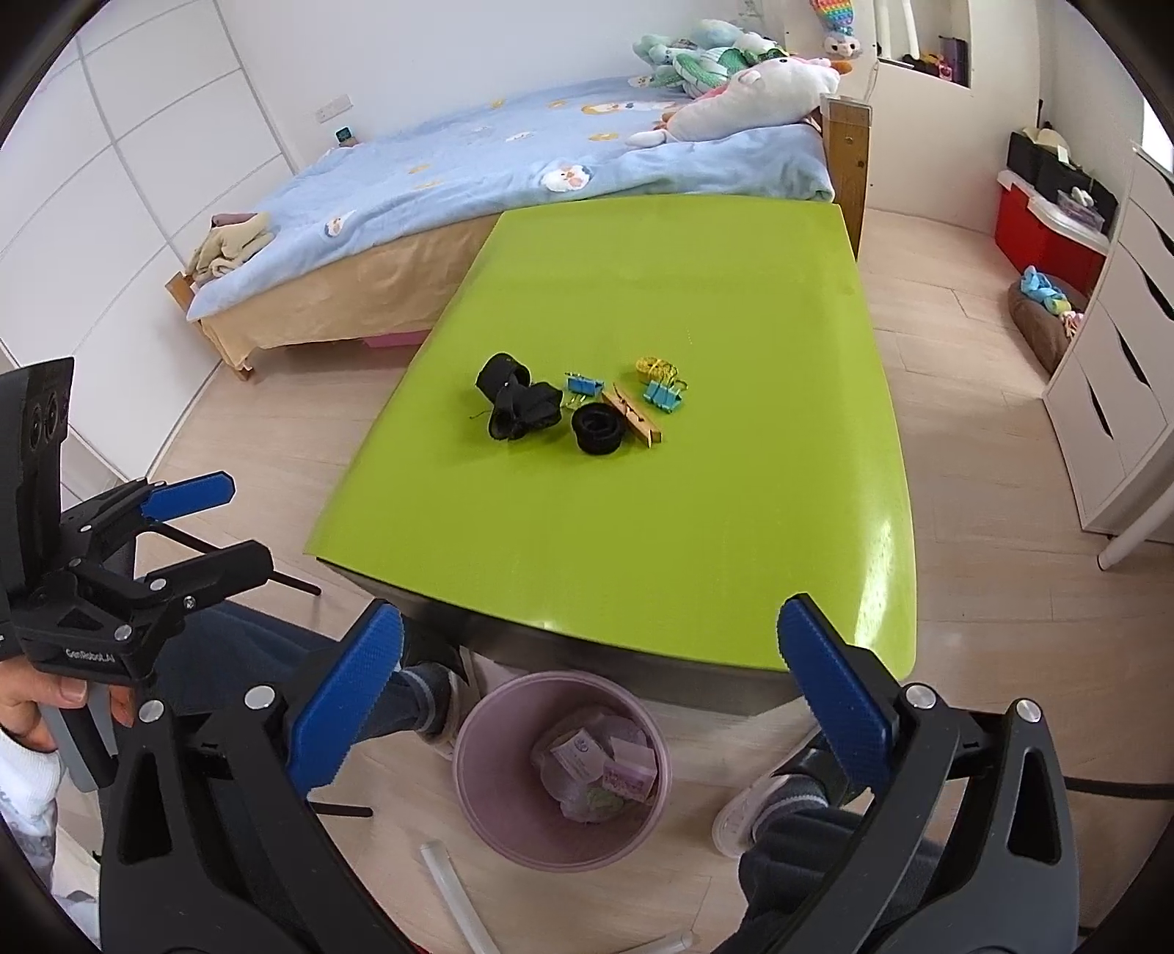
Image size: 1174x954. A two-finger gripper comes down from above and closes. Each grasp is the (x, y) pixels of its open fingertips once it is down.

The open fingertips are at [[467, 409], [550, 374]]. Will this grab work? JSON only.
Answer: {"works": true}

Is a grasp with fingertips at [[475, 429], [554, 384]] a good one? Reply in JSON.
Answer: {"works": true}

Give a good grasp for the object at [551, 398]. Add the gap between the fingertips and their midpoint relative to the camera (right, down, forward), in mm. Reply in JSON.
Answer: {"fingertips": [[478, 447], [546, 375]], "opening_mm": 82, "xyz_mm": [-57, -51, 344]}

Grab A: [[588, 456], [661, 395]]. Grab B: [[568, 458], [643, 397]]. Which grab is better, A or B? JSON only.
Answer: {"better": "B", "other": "slips"}

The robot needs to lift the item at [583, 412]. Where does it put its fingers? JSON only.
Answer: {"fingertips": [[563, 443], [665, 418]]}

